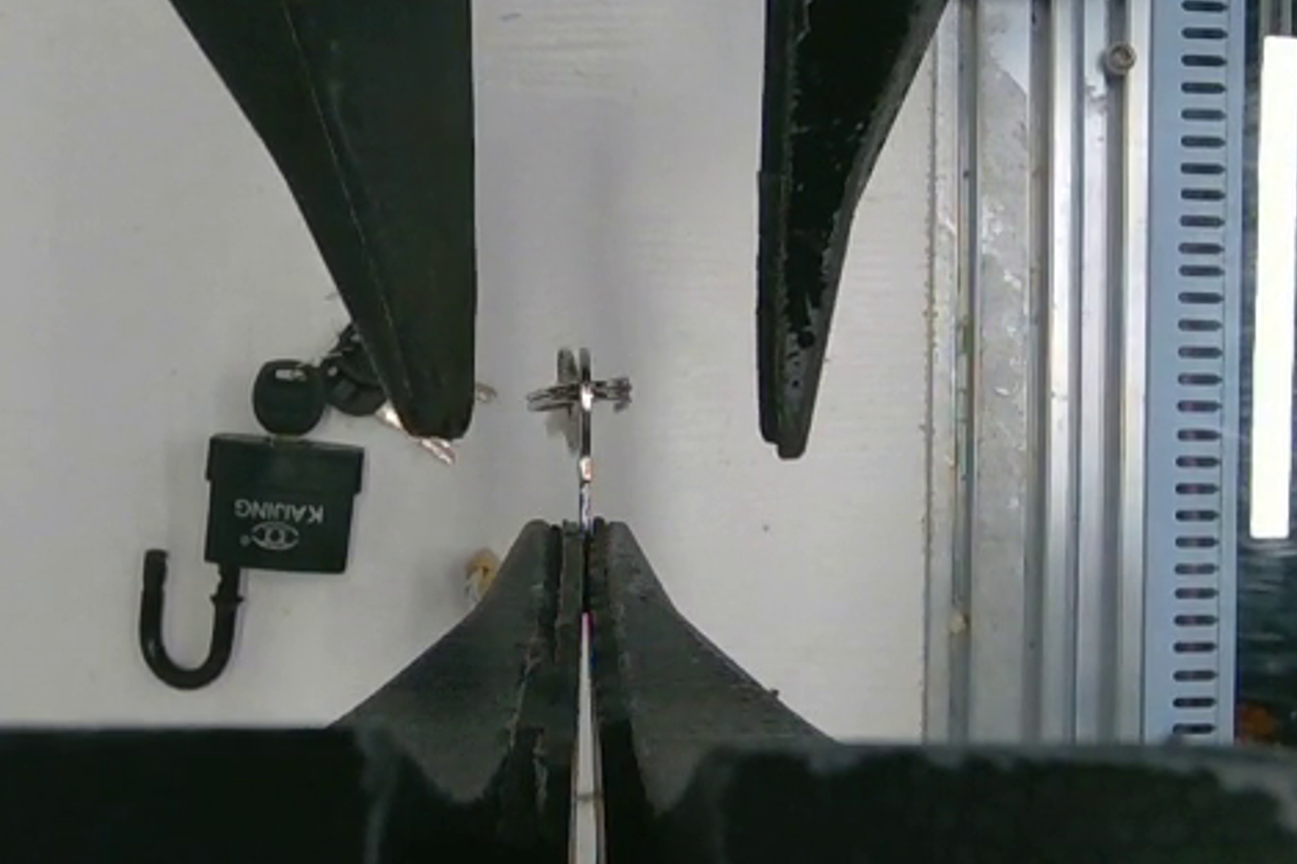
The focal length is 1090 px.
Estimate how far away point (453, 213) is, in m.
0.132
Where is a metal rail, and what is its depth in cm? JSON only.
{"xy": [1055, 293], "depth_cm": 43.3}
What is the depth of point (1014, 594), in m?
0.432
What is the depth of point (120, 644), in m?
0.423
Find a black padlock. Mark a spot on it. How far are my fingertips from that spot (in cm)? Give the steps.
Where the fingertips would meet: pixel (587, 545), depth ≈ 14.9 cm
Black padlock: pixel (282, 501), depth ≈ 39.8 cm
Ahead = object depth - fingertip depth = 39.8 - 14.9 = 24.9 cm
Right of the fingertips ≈ -11.2 cm
Down from the fingertips ≈ 1.4 cm
Straight-line distance = sqrt(ahead^2 + right^2 + down^2) = sqrt(24.9^2 + (-11.2)^2 + 1.4^2) = 27.3 cm
